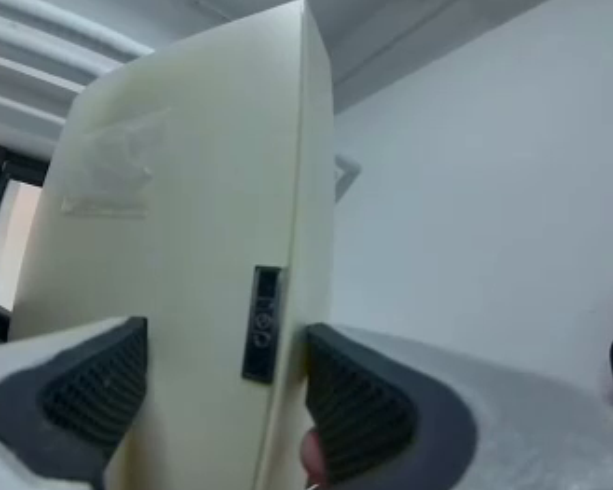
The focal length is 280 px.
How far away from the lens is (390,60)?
6.223 ft

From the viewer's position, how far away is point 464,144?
59.00 inches

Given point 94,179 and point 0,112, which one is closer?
point 94,179

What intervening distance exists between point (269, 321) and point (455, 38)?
2.263 meters

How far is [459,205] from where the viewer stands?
4.925ft

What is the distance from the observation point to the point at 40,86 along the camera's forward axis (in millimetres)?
760

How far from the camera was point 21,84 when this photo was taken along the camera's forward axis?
0.707m

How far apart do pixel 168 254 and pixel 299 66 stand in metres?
0.097

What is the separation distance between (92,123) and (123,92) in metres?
0.027

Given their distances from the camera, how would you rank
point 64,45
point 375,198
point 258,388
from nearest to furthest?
1. point 258,388
2. point 64,45
3. point 375,198

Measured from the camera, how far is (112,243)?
10.8 centimetres

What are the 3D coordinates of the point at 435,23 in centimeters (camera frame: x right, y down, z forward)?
(104.2, -149.6, 166.8)

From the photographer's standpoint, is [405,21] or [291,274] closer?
[291,274]

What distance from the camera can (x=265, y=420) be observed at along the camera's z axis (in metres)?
0.096

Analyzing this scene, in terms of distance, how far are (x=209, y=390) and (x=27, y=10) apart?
1240 mm

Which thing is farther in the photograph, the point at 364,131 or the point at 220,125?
the point at 364,131

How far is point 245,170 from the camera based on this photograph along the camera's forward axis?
0.104 metres

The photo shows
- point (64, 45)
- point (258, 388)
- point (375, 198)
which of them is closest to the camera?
point (258, 388)

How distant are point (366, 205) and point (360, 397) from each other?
1853 millimetres

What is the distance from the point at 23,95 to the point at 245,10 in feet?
6.043

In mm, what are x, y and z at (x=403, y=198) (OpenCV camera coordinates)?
(584, -261, 1716)

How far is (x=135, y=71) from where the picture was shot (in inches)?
4.57

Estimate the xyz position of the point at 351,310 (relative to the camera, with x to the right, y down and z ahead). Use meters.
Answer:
(0.281, 0.404, 1.832)
